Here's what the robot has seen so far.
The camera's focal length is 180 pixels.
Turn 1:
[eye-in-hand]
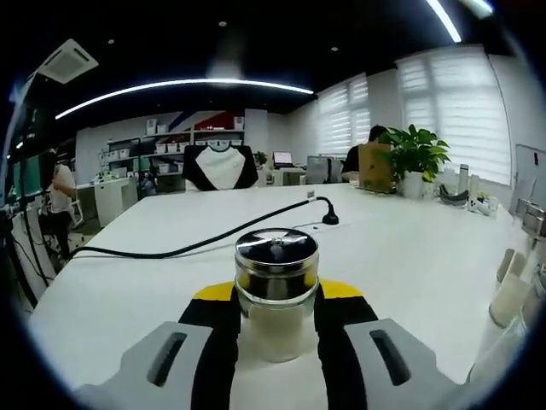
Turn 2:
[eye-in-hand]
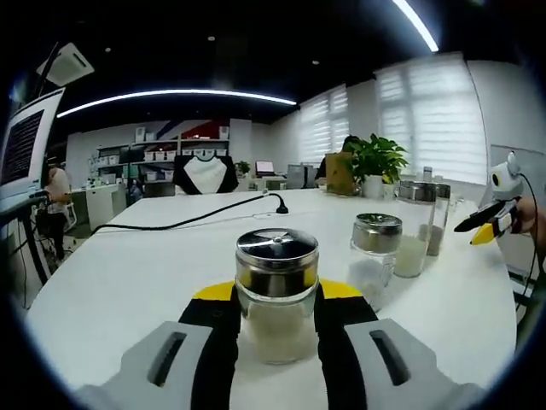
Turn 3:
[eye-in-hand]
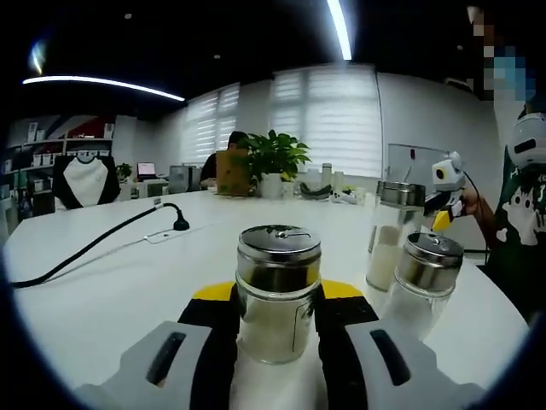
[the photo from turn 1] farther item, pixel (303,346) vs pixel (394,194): Pixel (394,194).
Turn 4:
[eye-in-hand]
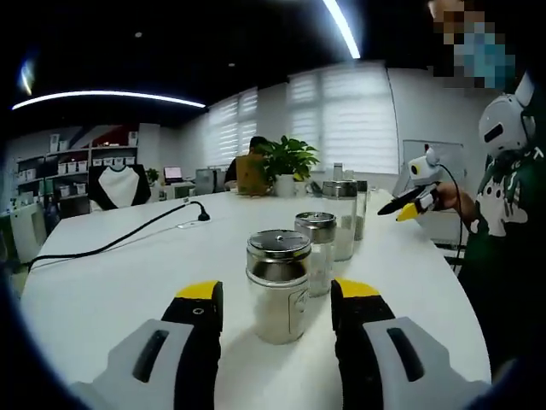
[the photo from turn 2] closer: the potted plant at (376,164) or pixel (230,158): The potted plant at (376,164).
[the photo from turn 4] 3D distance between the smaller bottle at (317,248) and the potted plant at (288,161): 88 centimeters.
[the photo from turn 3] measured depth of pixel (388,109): 189 centimeters.
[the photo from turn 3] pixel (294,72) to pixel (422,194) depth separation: 219 centimeters.
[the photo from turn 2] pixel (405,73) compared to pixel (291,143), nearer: Pixel (405,73).
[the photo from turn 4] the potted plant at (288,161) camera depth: 100 centimeters.
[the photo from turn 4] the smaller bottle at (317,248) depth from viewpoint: 17 centimeters.
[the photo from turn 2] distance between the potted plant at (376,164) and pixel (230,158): 98 centimeters.
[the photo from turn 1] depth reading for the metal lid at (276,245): 9 centimeters.
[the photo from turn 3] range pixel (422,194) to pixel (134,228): 51 centimeters.
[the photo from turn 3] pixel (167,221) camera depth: 38 centimeters.
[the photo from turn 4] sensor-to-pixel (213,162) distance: 383 centimeters.
